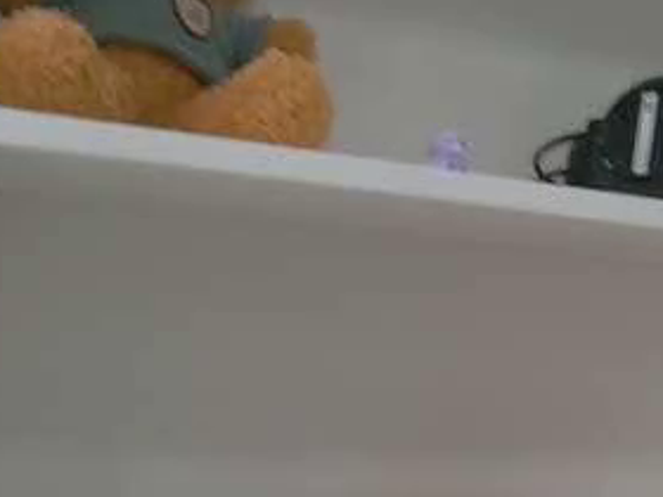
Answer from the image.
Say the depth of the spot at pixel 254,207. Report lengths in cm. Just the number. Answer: 67.2
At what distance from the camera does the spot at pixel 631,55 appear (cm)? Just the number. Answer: 86.1
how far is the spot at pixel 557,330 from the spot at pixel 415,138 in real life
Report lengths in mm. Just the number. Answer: 213
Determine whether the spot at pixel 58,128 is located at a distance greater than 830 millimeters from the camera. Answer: No.
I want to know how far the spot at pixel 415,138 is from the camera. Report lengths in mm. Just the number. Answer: 802
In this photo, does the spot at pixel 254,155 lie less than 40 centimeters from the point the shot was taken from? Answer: No.
